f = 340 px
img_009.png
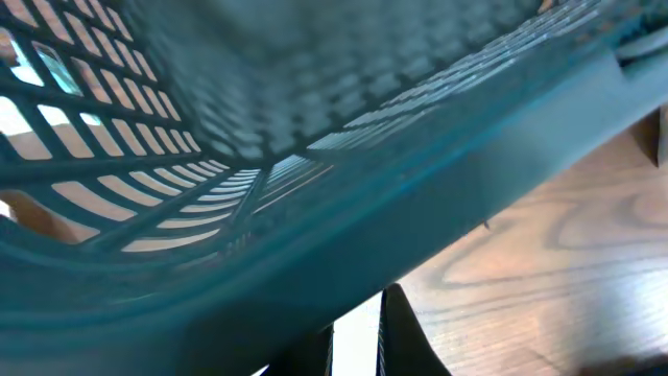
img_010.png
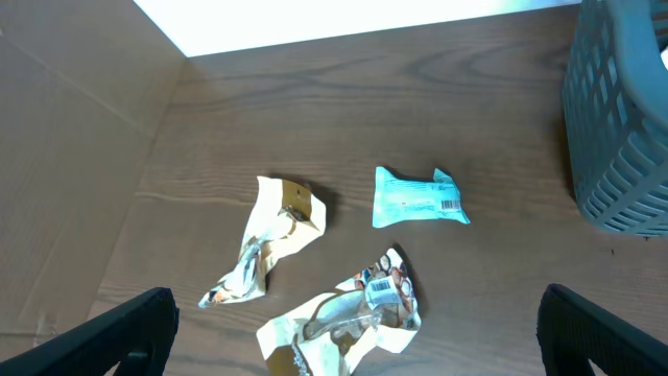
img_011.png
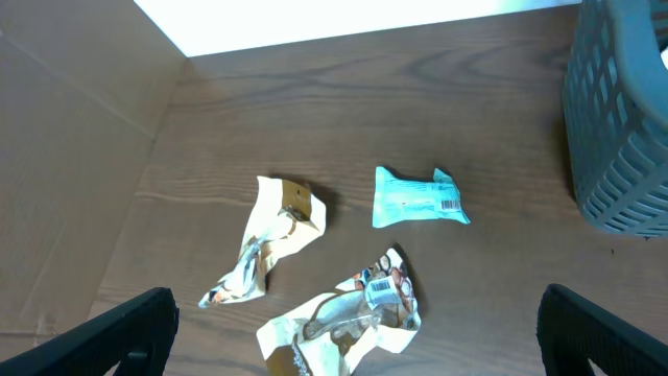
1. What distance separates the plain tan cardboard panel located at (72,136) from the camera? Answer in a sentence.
Looking through the camera, the plain tan cardboard panel located at (72,136) is about 560 mm away.
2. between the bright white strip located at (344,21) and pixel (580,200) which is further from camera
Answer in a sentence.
Comparing how far the bright white strip located at (344,21) and pixel (580,200) are from the camera, the farther is the bright white strip located at (344,21).
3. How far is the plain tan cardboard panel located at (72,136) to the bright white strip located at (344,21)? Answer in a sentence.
In the real scene, the plain tan cardboard panel located at (72,136) and the bright white strip located at (344,21) are separated by 513 mm, point to point.
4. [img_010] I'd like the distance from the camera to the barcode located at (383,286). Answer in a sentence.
In camera coordinates, the barcode located at (383,286) has a depth of 439 mm.
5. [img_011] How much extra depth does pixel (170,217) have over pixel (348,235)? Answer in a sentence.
The additional distance from the camera to pixel (170,217), beyond pixel (348,235), is 120 mm.
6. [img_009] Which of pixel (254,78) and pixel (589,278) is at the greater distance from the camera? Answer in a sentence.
Looking at pixel (254,78) and pixel (589,278), the one further back is pixel (589,278).
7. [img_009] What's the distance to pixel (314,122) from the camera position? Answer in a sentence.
Pixel (314,122) is at a depth of 299 mm.
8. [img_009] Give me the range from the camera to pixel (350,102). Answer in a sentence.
The camera sees pixel (350,102) at a depth of 302 mm.
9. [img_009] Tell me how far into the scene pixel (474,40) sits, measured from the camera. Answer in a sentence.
From the lens, pixel (474,40) is about 315 mm away.
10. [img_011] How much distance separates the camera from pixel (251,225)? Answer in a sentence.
The camera sees pixel (251,225) at a depth of 528 mm.
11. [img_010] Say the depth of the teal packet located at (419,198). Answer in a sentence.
The z-distance from the camera to the teal packet located at (419,198) is 437 mm.
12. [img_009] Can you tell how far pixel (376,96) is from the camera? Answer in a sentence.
Measured from the camera, pixel (376,96) is 304 mm away.
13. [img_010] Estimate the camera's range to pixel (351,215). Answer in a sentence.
Seen from the camera, pixel (351,215) lies at a depth of 502 mm.
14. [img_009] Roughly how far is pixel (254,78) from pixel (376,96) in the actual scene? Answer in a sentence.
The 3D distance between pixel (254,78) and pixel (376,96) comes to 108 mm.
